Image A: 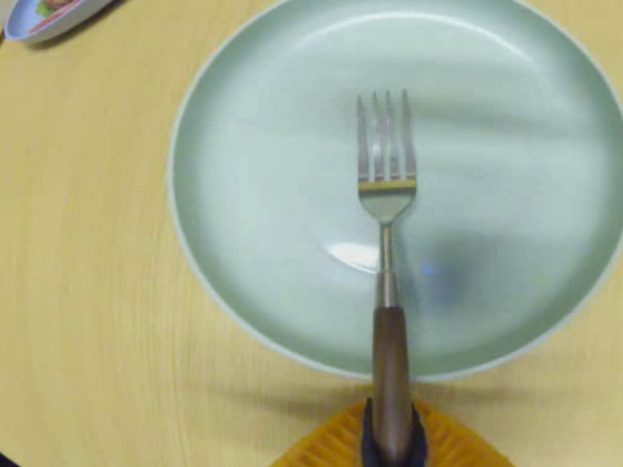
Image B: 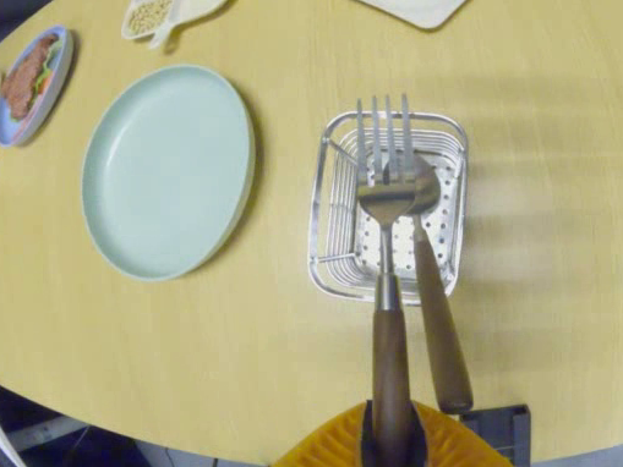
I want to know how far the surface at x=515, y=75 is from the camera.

24.9 centimetres

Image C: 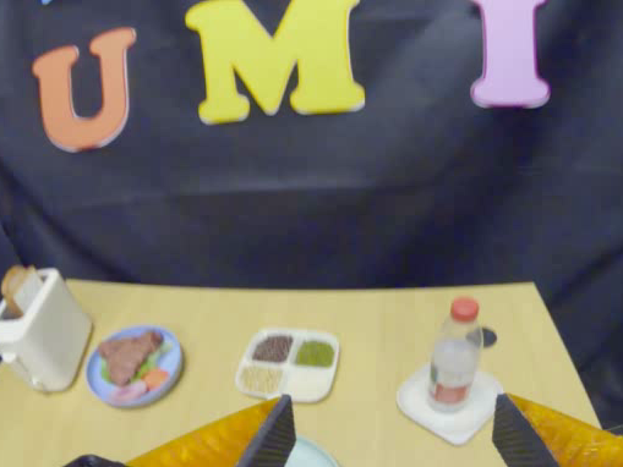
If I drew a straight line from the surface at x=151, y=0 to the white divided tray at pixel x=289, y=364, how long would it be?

87.1 centimetres

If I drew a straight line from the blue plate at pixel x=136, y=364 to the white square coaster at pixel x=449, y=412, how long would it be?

50.3 centimetres

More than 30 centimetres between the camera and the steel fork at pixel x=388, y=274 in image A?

no

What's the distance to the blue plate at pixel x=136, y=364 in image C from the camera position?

58.9 centimetres

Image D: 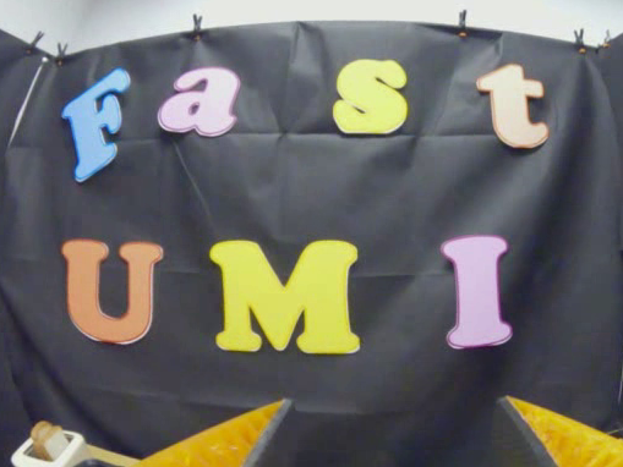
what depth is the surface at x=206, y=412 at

85.9 centimetres

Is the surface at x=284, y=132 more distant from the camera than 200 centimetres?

no

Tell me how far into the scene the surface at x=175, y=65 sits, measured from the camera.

107.1 centimetres

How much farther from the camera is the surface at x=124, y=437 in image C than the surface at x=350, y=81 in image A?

30.5 centimetres

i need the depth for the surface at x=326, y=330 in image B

28.9 centimetres

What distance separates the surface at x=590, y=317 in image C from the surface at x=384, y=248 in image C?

58.2 centimetres

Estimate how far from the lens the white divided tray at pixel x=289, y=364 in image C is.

59.4 centimetres

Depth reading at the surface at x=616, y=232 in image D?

79.4 centimetres

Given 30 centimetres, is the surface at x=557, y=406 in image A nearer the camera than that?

yes

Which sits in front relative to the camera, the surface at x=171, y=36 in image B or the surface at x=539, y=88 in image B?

the surface at x=539, y=88 in image B

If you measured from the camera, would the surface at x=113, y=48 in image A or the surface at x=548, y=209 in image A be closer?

the surface at x=548, y=209 in image A

